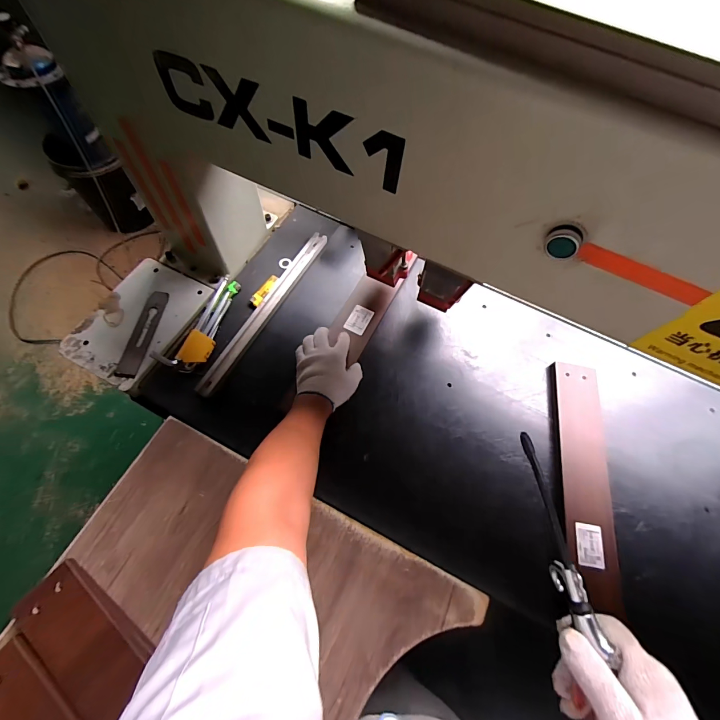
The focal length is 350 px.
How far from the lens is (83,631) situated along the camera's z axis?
47.2 centimetres

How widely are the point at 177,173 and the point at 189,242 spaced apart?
0.610 feet

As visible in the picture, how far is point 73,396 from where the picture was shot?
1569mm

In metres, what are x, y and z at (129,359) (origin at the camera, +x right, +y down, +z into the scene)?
(-0.432, -0.002, 0.662)

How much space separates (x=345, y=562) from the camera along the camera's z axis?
542mm

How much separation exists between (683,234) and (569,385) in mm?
438

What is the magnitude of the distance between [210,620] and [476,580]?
17.63 inches

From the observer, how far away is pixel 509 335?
740 millimetres

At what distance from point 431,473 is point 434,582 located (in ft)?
0.528

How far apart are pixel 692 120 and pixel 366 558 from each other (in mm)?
598

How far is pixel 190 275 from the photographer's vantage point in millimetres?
751

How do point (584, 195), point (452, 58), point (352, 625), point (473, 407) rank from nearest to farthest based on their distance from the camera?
point (452, 58) < point (584, 195) < point (352, 625) < point (473, 407)

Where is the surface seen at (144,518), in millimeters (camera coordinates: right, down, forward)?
(-347, 255, 569)

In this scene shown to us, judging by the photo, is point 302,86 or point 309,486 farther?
point 309,486

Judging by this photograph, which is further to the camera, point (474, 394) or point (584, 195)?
point (474, 394)

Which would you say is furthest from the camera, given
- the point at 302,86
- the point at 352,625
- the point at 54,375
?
the point at 54,375

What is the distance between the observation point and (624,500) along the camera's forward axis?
1.964 ft

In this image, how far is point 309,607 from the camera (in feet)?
0.916

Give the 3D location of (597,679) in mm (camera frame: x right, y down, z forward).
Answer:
(200, 270, 298)

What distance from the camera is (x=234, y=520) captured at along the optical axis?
328 mm

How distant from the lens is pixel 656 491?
609 mm

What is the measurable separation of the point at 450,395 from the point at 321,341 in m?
0.266

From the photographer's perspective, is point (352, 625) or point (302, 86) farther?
point (352, 625)
